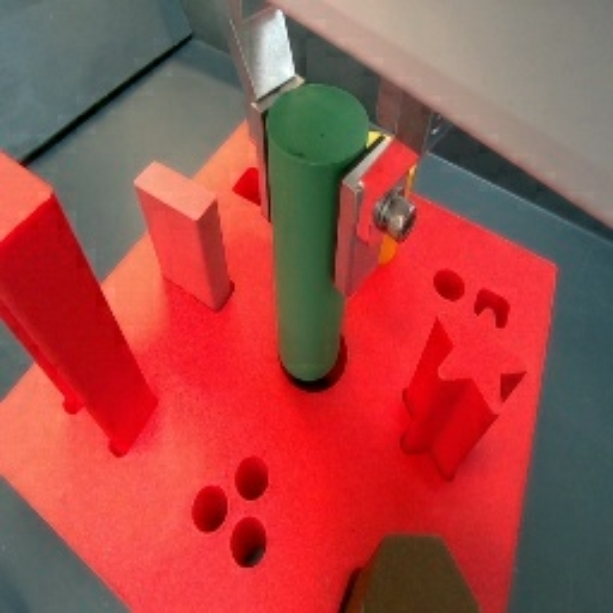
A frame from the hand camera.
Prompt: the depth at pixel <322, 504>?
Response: 6.3 inches

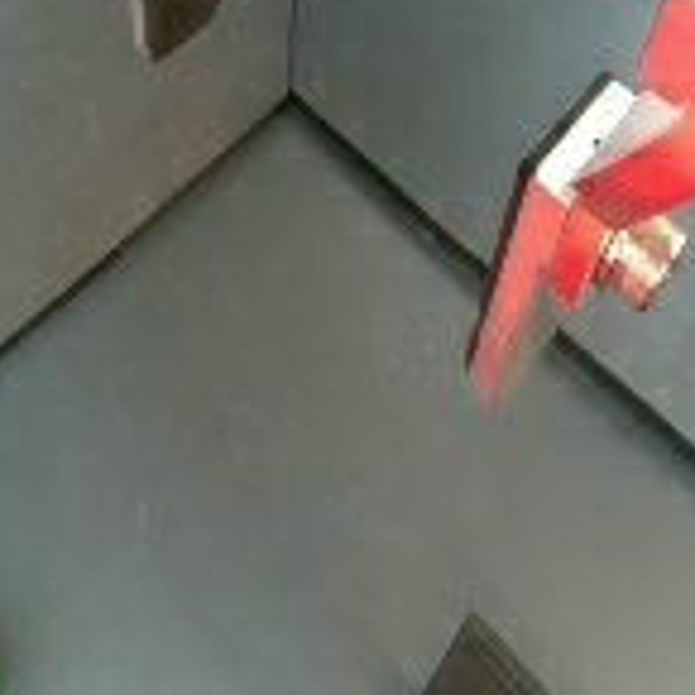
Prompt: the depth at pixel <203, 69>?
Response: 14.5 inches

